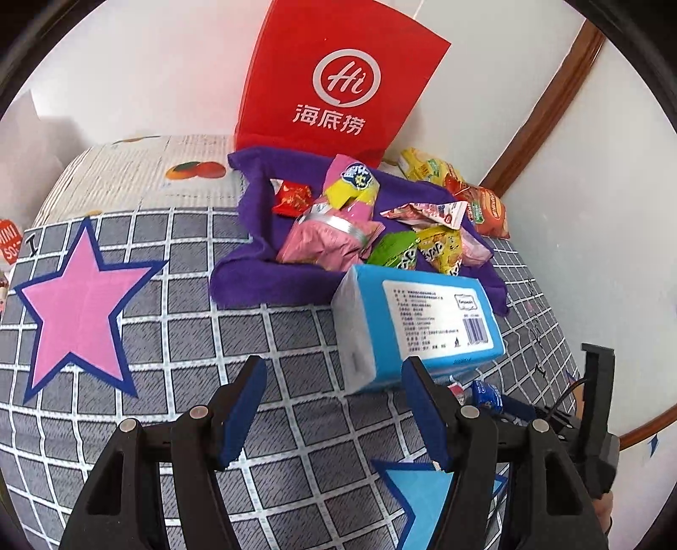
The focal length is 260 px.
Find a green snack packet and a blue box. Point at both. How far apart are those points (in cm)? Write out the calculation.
Green snack packet: pixel (396, 251), depth ≈ 23.6 cm
Blue box: pixel (391, 316), depth ≈ 17.9 cm
Offset across the image ≈ 5.8 cm
Depth offset = 23.6 - 17.9 = 5.7 cm
Total distance = √(offset across the image² + depth offset²) = √(5.8² + 5.7²) = 8.1 cm
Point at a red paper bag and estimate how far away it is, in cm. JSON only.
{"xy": [339, 73], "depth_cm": 22.5}
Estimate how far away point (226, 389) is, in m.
0.08
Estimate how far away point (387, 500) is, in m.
0.15
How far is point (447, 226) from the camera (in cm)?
28.9
